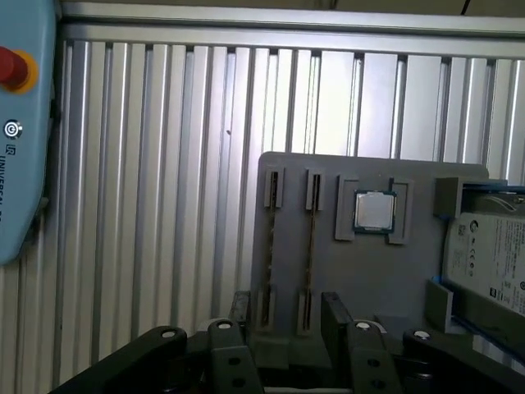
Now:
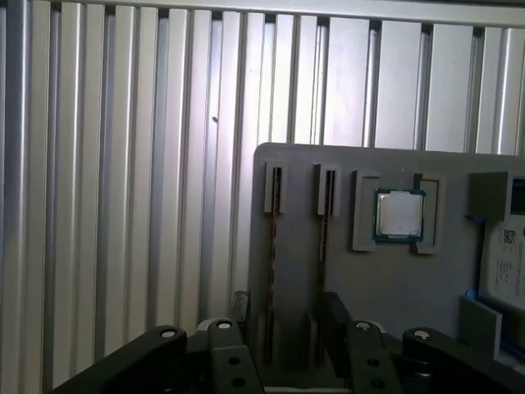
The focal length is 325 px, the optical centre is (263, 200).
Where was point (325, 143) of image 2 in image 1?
[316, 151]
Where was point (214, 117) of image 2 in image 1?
[228, 131]
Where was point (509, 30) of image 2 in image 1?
[473, 60]
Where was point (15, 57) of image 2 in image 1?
[79, 85]
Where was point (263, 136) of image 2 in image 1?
[267, 146]
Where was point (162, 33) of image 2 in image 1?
[188, 65]
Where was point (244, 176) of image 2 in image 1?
[251, 178]
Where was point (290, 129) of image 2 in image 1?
[288, 140]
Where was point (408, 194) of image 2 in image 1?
[381, 195]
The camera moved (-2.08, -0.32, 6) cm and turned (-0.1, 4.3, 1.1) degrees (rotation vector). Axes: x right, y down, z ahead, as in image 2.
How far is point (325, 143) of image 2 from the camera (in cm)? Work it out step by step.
Match in image 1: (316, 151)
Lens distortion: small
Without the rotation = (316, 151) rotated by (0.1, -4.3, -1.1) degrees = (290, 150)
Parallax in x = 290 − 325 = -35 px
Pixels from centre = 290 − 263 = 27 px
Depth = (focal length × move right − pixels from centre × move ahead) / parallax = (325 × (-2.08) − 27 × 6) / (-35) = (-676 − 162) / (-35) = -838 / (-35) = 23.9 cm
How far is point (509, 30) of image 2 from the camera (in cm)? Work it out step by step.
Match in image 1: (473, 60)
Lens distortion: small
Without the rotation = (473, 60) rotated by (0.1, -4.3, -1.1) degrees = (438, 62)
Parallax in x = 438 − 509 = -71 px
Pixels from centre = 438 − 263 = 175 px
Depth = (focal length × move right − pixels from centre × move ahead) / parallax = (325 × (-2.08) − 175 × 6) / (-71) = (-676 − 1050) / (-71) = -1726 / (-71) = 24.3 cm
